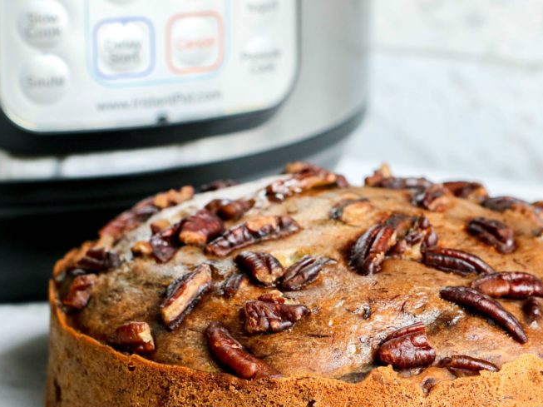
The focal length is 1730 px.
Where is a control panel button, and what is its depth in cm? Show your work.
Pixel: (195, 42)
Edge pixels: (183, 72), (206, 12)
Apparent size = sqrt((206 - 183)**2 + (72 - 12)**2) = 64 px
Physical size ~ 2.5 cm
Depth = focal length * physical size / apparent size = 1730 * 2.5 / 64 = 67.6 cm
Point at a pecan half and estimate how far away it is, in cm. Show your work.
Pixel: (252, 234)
Edge pixels: (205, 249), (295, 220)
Apparent size = sqrt((295 - 205)**2 + (249 - 220)**2) = 95 px
Physical size ~ 3.0 cm
Depth = focal length * physical size / apparent size = 1730 * 3.0 / 95 = 54.6 cm
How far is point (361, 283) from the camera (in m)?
0.528
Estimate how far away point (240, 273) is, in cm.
53.6
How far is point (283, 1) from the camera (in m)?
0.679
